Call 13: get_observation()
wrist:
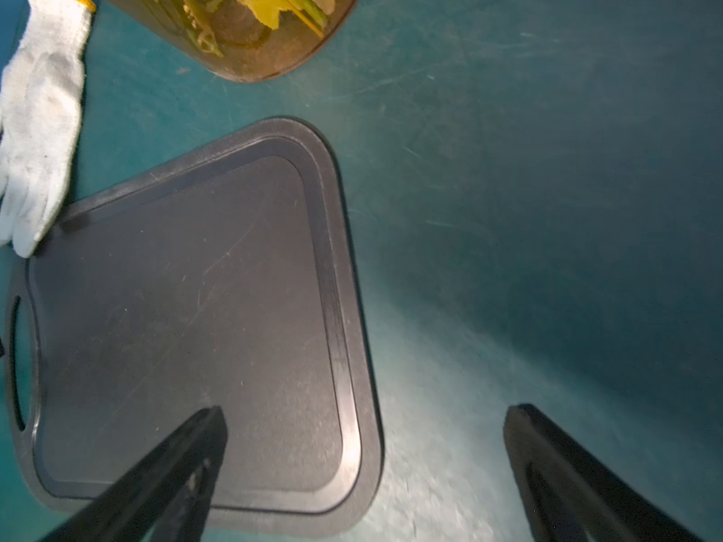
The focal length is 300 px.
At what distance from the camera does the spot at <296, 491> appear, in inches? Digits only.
6.2
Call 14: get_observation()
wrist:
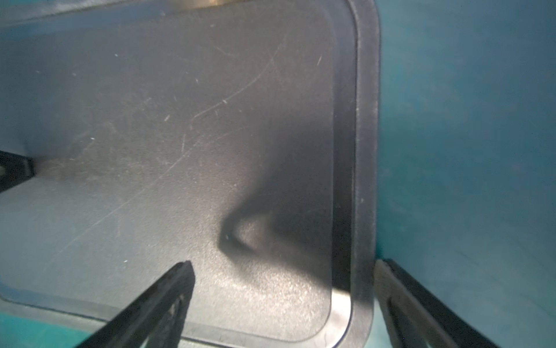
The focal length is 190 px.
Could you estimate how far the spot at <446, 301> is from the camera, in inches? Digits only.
3.4
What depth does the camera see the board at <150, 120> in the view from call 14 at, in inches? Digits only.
4.4
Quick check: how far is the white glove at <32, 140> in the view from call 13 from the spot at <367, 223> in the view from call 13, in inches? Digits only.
11.6
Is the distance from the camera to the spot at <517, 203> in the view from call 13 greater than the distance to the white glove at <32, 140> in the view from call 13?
No
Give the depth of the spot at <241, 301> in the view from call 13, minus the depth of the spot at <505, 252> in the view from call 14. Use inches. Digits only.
3.6
